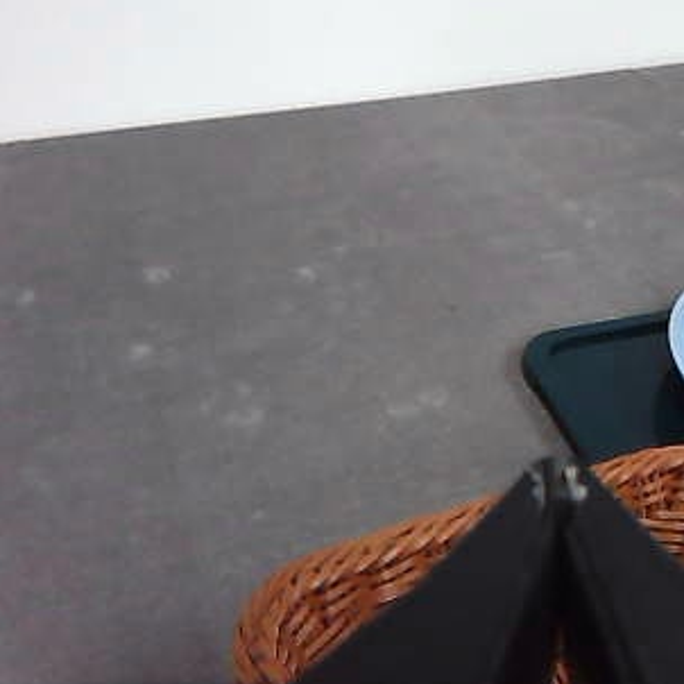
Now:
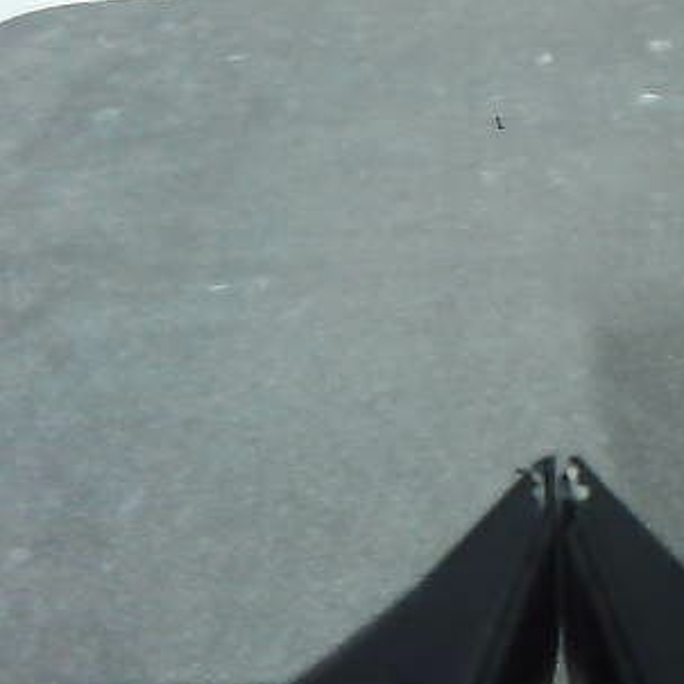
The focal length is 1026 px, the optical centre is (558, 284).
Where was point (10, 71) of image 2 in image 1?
out of view
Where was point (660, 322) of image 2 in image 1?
[132, 675]
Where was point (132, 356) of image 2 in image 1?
out of view
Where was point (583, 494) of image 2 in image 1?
on the gripper
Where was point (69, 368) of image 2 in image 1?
out of view
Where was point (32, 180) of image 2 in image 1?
out of view
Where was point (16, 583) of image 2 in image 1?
out of view
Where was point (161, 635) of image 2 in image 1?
out of view
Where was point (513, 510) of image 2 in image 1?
on the gripper
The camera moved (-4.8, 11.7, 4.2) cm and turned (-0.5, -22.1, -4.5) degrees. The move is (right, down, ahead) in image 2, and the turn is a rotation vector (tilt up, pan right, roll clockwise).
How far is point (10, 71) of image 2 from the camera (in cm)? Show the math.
Match in image 1: out of view, so can't triangulate
Depth ≈ 63.1 cm
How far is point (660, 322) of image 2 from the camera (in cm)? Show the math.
Match in image 1: (132, 675)
Lens distortion: small
Corrected for the turn = (132, 675) rotated by (0.5, 22.1, 4.5) degrees = (524, 617)
Shift in y = 617 - 322 = 295 px
Pixels from centre = 617 - 284 = 333 px
Depth = (focal length × move down - pixels from centre × move ahead) / shift = (1026 × 11.7 - 333 × 4.2) / 295 = (12004.2 - 1398.6) / 295 = 10605.6 / 295 = 36.0 cm
